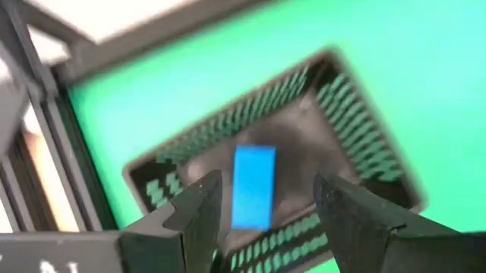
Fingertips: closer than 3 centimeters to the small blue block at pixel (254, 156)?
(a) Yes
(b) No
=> (b) No
